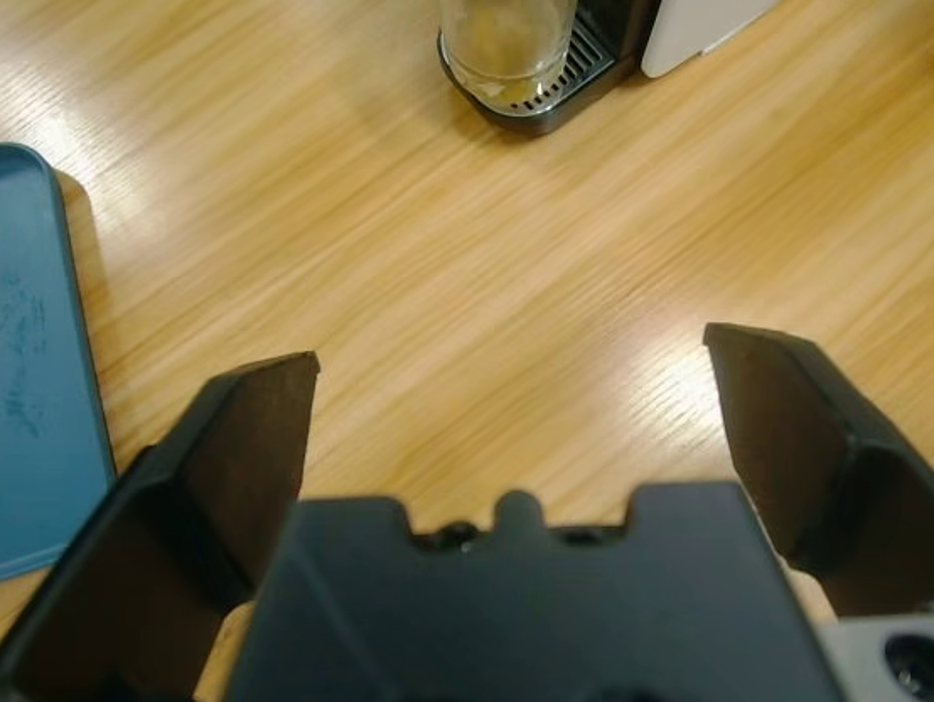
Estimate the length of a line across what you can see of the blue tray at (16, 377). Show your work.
Physical size ≈ 22.9 cm
Edge pixels: (34, 152), (34, 569)
Size in pixels = 569 − 152 = 417 px
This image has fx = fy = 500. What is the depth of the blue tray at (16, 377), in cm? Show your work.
Depth = focal length × physical size / size in pixels = 500 × 22.9 / 417 = 27.5 cm
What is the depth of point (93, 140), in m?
0.288
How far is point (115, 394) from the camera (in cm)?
26.6
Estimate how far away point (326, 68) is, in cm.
29.7
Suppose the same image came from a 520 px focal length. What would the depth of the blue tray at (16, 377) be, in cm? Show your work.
Depth = focal length × physical size / size in pixels = 520 × 22.9 / 417 = 28.6 cm
